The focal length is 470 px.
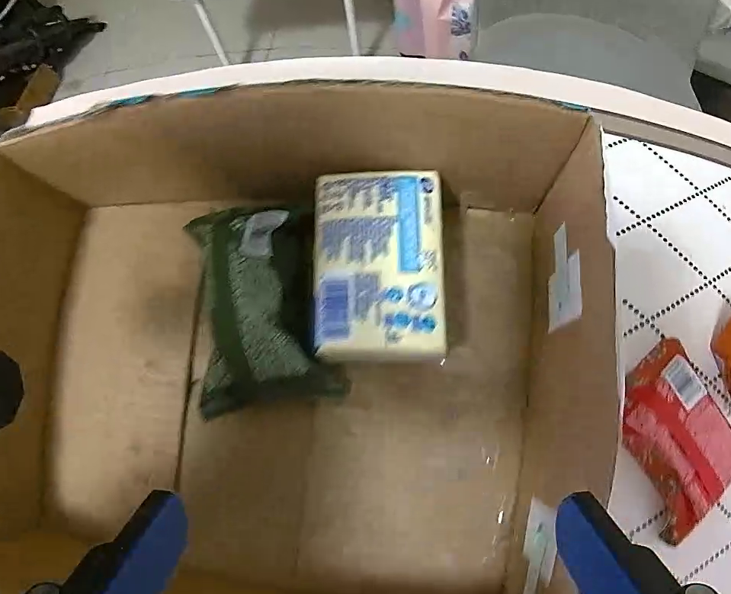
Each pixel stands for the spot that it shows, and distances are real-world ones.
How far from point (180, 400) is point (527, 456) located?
19.9 centimetres

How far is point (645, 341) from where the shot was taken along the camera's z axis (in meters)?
0.247

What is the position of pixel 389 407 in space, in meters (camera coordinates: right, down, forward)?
(0.013, 0.059, 0.247)

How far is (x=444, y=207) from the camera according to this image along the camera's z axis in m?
0.267

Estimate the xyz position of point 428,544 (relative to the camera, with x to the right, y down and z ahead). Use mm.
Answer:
(34, 132, 226)

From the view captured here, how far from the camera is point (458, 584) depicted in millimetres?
218

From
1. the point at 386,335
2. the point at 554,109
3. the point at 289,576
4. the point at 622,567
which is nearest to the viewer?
the point at 622,567

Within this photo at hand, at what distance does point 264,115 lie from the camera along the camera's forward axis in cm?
19.8

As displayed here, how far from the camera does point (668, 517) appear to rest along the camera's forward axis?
21.9 cm

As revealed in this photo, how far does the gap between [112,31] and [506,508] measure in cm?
181.1

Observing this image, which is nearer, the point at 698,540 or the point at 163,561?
the point at 163,561

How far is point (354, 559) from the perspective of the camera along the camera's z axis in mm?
228

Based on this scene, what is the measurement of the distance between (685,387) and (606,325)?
4.67 inches

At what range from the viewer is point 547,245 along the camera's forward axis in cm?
22.9

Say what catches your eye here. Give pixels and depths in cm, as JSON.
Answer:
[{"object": "tiled table", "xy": [716, 243], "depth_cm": 25.4}, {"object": "yellow-and-blue tissue pack", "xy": [379, 266], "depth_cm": 21.4}, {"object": "open cardboard box", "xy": [8, 274], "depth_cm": 23.4}, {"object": "red pack", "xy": [682, 438], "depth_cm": 20.5}, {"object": "green soft pack", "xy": [251, 312], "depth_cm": 22.4}]

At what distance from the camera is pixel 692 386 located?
0.701 feet

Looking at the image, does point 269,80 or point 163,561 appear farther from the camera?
point 269,80

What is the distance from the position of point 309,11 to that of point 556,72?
2.920ft
